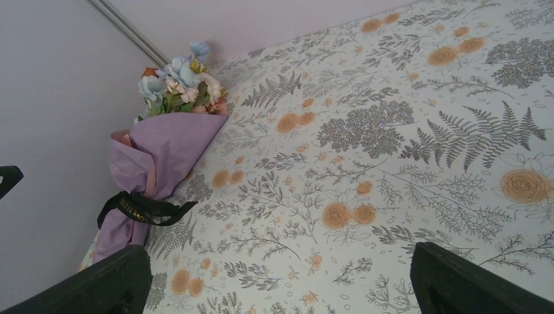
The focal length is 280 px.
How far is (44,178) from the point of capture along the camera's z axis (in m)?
0.629

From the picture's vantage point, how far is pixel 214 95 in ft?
2.131

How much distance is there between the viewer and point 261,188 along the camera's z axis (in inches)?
19.37

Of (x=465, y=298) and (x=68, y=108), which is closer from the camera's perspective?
(x=465, y=298)

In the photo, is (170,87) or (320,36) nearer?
(170,87)

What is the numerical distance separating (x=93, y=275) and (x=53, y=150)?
2.454 feet

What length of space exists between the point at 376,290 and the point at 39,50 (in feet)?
2.718

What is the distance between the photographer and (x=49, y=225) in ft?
2.080

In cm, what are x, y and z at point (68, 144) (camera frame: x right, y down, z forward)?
(-50.5, -3.5, 67.0)

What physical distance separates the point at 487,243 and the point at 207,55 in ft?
2.588

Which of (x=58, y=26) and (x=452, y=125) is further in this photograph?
(x=58, y=26)

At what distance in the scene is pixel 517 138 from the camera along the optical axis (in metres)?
0.329

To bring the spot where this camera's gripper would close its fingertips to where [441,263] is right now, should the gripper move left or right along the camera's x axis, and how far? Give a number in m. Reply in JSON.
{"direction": "right", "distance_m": 0.045}

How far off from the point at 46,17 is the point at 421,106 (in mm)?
822

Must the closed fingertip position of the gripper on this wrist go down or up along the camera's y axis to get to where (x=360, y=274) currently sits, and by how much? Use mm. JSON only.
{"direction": "down", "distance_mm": 105}

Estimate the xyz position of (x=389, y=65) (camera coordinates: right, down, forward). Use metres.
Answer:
(0.195, -0.165, 0.489)

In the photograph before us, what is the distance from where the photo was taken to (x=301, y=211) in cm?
42.7

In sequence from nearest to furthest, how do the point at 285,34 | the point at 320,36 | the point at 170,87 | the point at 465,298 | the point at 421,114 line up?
1. the point at 465,298
2. the point at 421,114
3. the point at 170,87
4. the point at 320,36
5. the point at 285,34

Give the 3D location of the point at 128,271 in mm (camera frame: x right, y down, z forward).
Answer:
(-45, 34, 84)

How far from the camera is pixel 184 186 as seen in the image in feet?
1.984

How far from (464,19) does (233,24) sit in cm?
49.6

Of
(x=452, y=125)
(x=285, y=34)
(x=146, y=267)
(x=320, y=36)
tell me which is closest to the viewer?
(x=146, y=267)

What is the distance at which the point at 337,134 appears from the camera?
0.467 m

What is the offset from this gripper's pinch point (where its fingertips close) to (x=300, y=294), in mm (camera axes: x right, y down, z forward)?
(27, 141, 269)

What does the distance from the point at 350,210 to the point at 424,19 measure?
0.380 meters

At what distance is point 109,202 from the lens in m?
0.582

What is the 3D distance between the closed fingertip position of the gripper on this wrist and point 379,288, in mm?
278
